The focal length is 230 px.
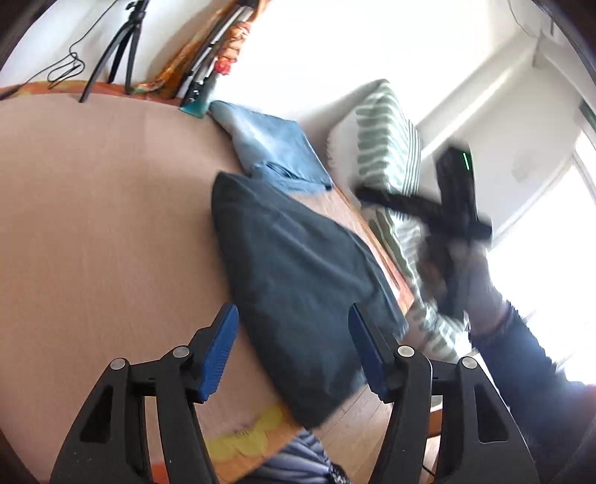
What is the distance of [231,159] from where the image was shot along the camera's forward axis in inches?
13.97

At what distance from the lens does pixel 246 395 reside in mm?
155

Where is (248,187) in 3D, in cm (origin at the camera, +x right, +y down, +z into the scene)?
(-5.3, -6.8, 25.3)

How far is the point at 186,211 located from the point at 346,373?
23.5 centimetres

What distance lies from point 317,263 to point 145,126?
0.32 meters

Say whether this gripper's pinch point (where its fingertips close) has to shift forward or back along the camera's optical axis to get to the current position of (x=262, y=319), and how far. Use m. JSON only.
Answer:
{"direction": "forward", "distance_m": 0.058}

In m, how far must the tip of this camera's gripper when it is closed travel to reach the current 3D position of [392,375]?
0.07

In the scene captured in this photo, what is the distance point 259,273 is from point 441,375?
0.570 feet

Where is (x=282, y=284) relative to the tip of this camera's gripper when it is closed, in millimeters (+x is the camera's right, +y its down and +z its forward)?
(-11, 1, 89)

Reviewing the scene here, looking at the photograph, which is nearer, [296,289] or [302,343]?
[302,343]

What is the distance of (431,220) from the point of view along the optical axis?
19.4cm

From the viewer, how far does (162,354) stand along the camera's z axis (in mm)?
134

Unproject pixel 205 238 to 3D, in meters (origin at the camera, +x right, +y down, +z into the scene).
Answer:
(-0.093, -0.009, 0.227)

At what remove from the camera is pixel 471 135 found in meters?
0.94

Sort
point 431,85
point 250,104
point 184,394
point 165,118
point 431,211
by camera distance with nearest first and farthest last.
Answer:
point 184,394 < point 431,211 < point 165,118 < point 250,104 < point 431,85

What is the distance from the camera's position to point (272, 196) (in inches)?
10.95

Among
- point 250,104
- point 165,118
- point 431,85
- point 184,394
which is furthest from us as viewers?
point 431,85

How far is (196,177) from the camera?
27.2 cm

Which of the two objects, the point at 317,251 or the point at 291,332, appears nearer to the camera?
the point at 291,332

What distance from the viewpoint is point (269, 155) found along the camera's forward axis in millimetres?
359

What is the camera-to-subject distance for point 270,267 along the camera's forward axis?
0.723 feet

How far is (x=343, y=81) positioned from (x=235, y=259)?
0.66 metres

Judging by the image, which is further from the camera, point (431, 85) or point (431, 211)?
point (431, 85)

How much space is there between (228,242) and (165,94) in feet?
1.27

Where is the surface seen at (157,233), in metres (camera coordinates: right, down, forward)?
(-0.130, -0.013, 0.190)

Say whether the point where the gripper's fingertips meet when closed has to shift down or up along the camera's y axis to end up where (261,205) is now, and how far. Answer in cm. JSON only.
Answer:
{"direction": "up", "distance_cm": 8.1}

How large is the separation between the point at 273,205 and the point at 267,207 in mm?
13
